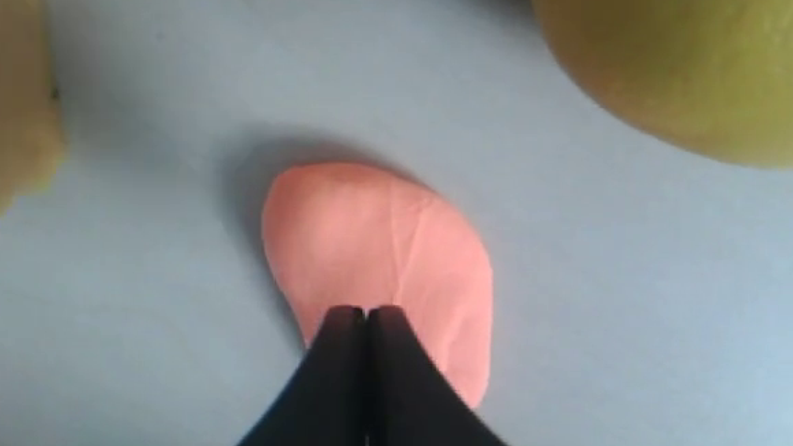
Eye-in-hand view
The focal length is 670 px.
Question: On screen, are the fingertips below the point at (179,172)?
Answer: yes

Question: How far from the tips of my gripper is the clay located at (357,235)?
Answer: 1 inch

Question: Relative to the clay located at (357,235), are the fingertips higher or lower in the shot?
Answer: lower

